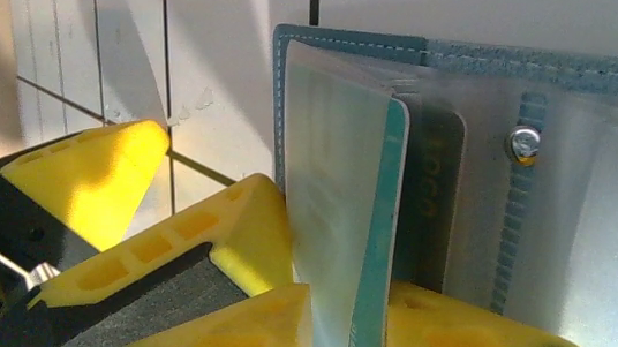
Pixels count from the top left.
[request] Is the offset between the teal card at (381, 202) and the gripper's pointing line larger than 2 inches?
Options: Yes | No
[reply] No
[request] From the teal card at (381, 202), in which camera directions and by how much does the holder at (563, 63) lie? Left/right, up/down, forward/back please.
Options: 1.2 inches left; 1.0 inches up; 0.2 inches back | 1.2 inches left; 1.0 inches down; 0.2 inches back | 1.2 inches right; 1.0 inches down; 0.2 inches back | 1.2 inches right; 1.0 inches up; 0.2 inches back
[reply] 1.2 inches right; 1.0 inches up; 0.2 inches back
